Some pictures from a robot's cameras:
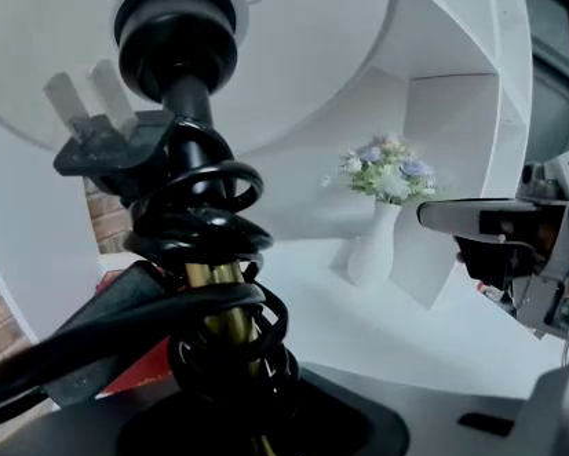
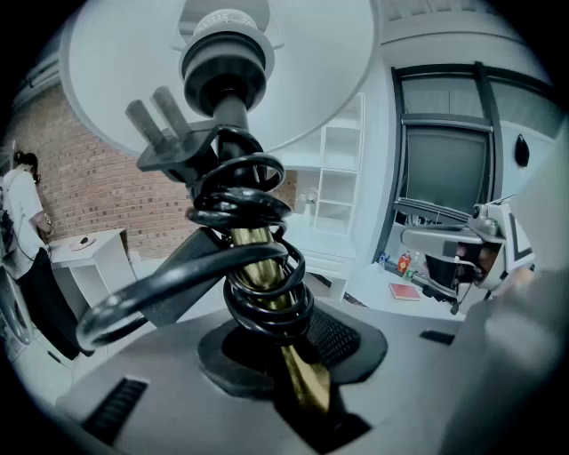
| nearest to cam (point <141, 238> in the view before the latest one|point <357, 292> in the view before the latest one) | Point <141, 238> in the view before the latest one |
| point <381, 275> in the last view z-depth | 1.105 metres |
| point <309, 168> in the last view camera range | 1.024 metres |
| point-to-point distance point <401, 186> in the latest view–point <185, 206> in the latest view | 2.045 metres |
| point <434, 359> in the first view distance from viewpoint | 0.294 metres |
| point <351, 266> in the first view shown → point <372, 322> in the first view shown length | 0.146 metres |
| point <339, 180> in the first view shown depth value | 0.764 metres |
